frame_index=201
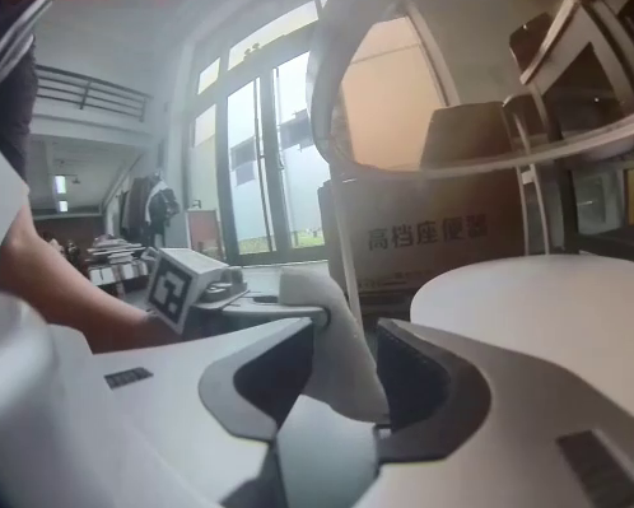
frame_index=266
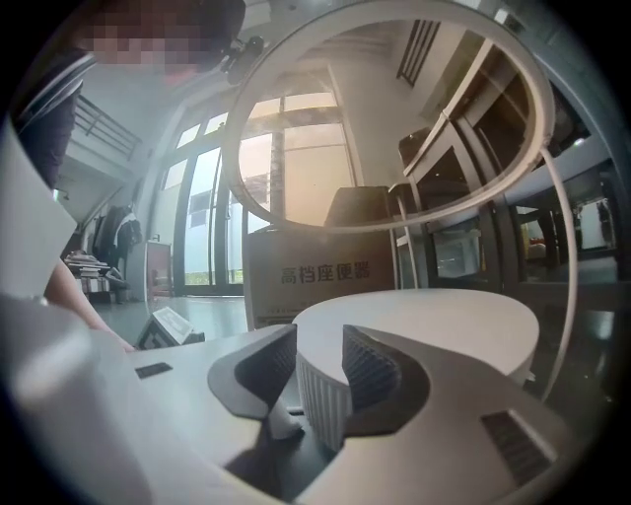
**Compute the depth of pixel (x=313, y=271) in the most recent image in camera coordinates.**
0.65m

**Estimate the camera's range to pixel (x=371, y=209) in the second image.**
0.69m

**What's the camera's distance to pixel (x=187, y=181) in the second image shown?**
1.88m

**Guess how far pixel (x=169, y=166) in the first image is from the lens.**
2.49m

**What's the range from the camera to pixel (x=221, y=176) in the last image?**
1.85m

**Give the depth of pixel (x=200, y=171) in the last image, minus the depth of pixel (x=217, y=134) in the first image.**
-0.37m

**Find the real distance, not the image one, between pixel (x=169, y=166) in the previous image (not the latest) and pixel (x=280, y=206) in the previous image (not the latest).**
2.16m

